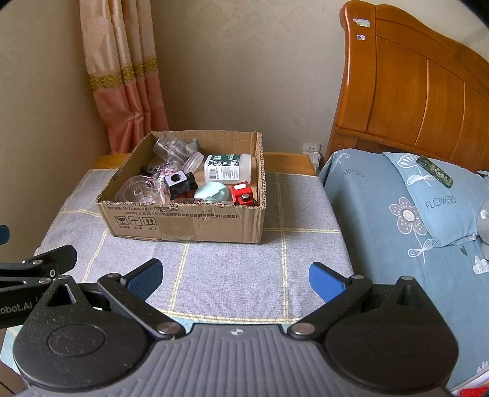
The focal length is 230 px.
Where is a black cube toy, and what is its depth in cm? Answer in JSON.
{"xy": [179, 183], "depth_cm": 34.7}
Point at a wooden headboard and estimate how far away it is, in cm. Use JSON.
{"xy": [415, 92], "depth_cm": 57.4}
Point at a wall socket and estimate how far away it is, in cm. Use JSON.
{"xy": [308, 146], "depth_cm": 101.1}
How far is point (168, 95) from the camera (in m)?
0.92
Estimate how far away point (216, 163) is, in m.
0.39
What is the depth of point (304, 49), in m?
0.70
